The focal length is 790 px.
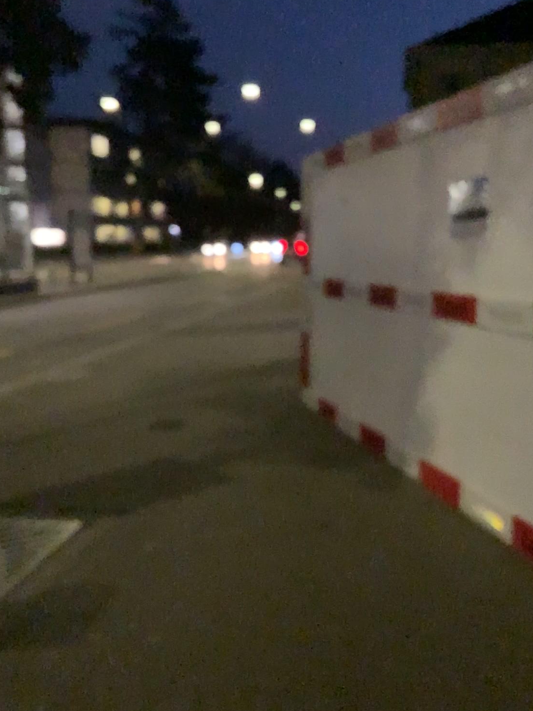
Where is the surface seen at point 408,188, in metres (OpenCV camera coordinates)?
(0.83, -0.97, 4.56)

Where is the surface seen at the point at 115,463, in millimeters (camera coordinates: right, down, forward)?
(-955, 682, 5009)

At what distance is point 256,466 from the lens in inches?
194

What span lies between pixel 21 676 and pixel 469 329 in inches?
99.9

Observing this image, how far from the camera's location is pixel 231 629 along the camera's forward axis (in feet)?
9.40

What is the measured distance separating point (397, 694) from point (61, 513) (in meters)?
2.25

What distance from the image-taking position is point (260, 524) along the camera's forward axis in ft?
12.9

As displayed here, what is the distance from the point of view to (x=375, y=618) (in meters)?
2.91

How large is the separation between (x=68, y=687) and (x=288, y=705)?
70 centimetres

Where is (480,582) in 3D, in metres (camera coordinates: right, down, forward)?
(0.86, 0.91, 3.19)

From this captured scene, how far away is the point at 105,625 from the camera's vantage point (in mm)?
2907

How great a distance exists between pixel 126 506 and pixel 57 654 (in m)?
1.51

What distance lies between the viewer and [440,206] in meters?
4.17

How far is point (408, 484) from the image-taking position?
458cm

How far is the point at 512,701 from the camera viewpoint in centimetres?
238

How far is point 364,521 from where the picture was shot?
155 inches
